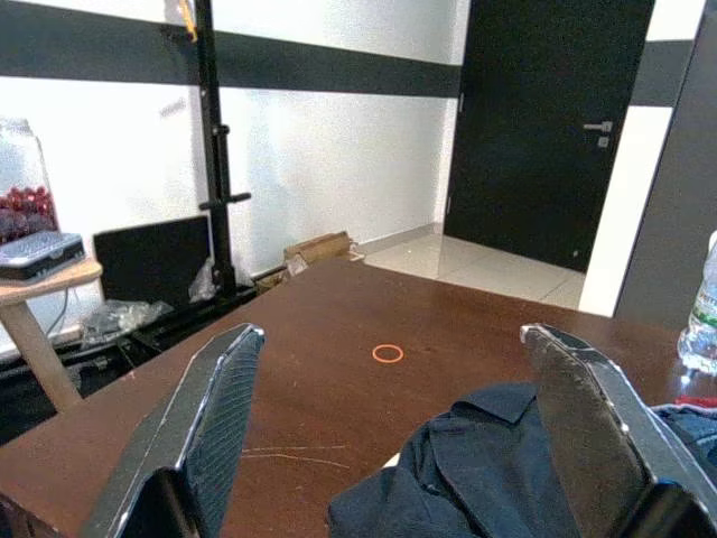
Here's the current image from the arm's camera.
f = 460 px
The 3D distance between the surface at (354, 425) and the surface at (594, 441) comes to 378 mm.
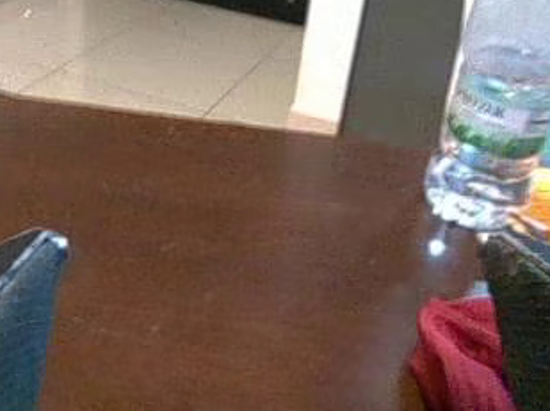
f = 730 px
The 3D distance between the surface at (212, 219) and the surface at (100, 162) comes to 103 mm.
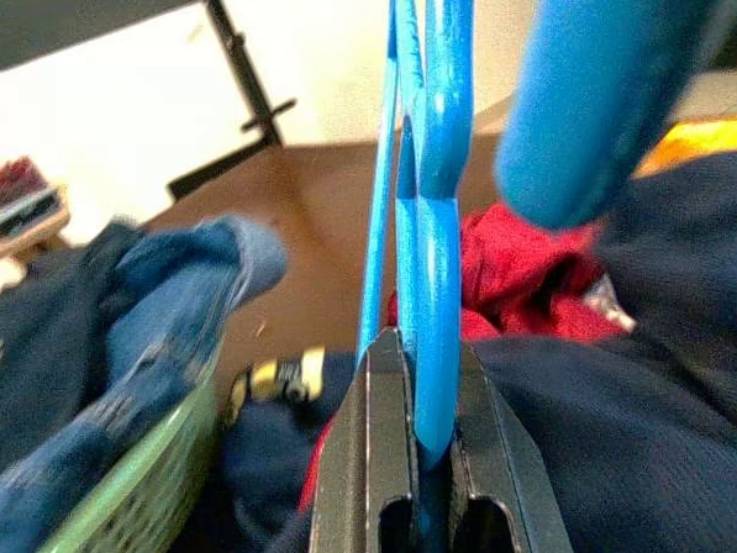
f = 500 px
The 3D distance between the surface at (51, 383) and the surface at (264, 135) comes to 905 mm.
